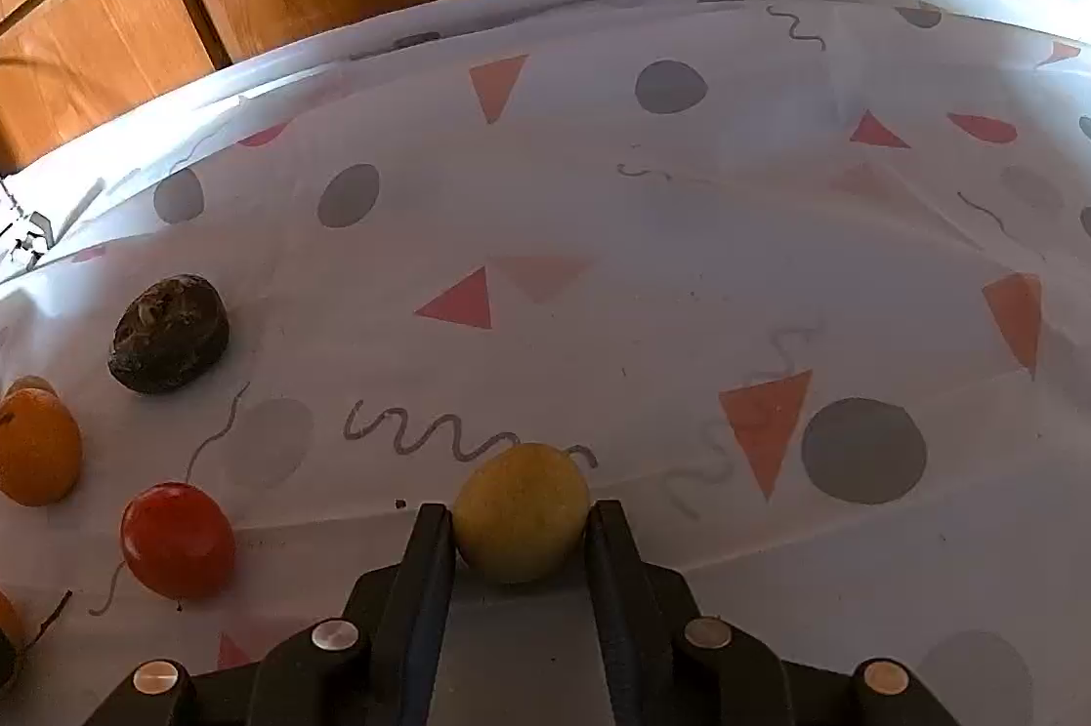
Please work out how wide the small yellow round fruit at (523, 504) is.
It's about 2.4 centimeters across.

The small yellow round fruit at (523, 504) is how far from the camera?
I'd say 11.0 centimeters.

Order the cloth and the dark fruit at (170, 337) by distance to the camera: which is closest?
The cloth is nearer the lens.

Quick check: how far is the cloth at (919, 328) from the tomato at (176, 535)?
Just about 19.3 centimeters.

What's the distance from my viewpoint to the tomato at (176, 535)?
Depth: 11.7 centimeters.

